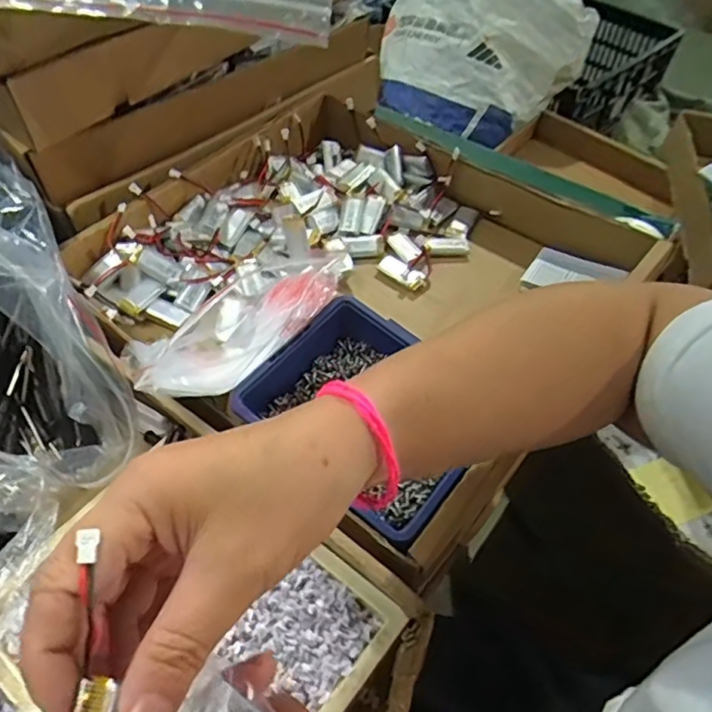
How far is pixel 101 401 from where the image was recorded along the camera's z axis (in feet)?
1.33

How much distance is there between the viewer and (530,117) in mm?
1316

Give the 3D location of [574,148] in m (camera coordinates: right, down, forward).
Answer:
(0.465, -0.443, 1.315)

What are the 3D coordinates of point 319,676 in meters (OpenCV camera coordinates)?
(-0.020, 0.172, 0.312)

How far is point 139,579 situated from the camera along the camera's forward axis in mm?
204

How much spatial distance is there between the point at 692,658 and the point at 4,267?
1.423 feet

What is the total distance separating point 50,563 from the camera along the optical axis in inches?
6.59

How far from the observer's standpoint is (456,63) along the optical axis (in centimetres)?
122.9

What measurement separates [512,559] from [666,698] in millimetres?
658

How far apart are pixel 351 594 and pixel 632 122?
1584 mm

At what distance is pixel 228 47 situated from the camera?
528 mm

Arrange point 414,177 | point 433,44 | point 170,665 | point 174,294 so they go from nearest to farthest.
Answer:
point 170,665 < point 174,294 < point 414,177 < point 433,44

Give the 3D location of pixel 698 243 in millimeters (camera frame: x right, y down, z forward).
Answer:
(414, -135, 750)

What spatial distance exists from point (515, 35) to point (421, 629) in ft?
4.08

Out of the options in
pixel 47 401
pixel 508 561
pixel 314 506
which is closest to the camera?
pixel 314 506

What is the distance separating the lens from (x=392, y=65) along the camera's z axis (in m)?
1.27

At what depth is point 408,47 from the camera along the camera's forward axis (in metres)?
1.26

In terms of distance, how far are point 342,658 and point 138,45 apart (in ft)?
1.59

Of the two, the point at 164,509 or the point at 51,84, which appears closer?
the point at 164,509

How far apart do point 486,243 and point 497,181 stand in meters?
0.07

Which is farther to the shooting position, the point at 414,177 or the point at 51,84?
the point at 414,177

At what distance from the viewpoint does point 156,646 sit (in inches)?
6.57

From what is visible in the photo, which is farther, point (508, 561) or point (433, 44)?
point (433, 44)
